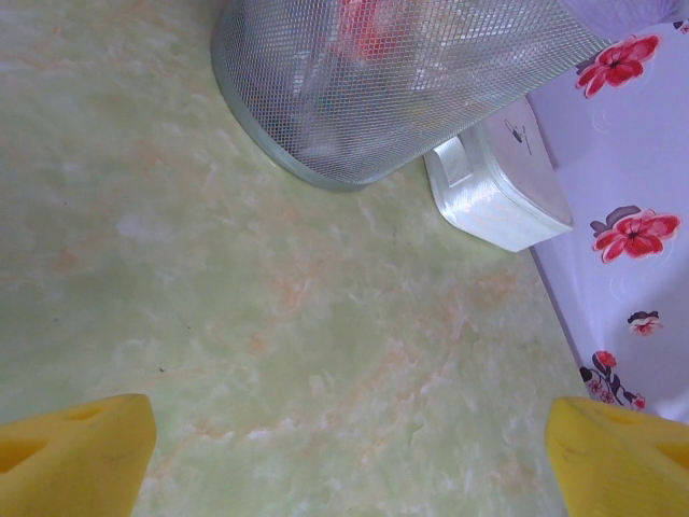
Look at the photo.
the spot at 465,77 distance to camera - 295mm
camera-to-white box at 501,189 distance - 483mm
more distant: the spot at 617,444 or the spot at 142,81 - the spot at 142,81
